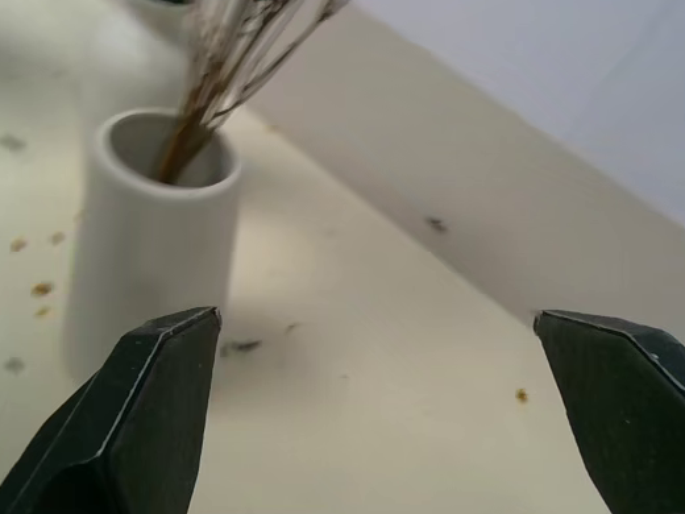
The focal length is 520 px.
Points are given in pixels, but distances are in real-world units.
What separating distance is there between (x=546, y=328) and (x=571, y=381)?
0.041ft

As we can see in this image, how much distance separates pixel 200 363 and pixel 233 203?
0.417ft

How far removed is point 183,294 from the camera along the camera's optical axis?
0.712 ft

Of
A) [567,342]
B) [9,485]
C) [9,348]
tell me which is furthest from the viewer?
[9,348]

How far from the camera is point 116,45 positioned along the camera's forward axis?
0.972ft

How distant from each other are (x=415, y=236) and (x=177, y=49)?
259 millimetres

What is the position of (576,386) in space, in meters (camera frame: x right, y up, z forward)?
(0.040, -0.022, 0.089)

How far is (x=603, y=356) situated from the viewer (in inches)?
3.16

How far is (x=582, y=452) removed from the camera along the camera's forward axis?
0.09 m

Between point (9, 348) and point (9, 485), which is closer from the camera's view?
point (9, 485)

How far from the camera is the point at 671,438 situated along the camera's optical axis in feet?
0.22

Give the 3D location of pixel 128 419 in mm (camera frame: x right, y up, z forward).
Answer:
(-26, -20, 62)

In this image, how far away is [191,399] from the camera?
0.276 ft

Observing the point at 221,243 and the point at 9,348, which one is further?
the point at 9,348

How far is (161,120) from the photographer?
0.22 m

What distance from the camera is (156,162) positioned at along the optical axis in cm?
22.5

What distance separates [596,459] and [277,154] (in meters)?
0.43

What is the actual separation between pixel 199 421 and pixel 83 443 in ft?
0.10

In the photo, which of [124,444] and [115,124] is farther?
[115,124]

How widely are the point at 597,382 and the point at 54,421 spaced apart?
0.256 ft

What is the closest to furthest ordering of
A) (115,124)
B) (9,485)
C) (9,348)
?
1. (9,485)
2. (115,124)
3. (9,348)

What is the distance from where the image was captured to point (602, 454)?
0.264 feet

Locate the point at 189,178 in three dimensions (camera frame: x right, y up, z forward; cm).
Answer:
(-6.8, 3.5, 23.1)
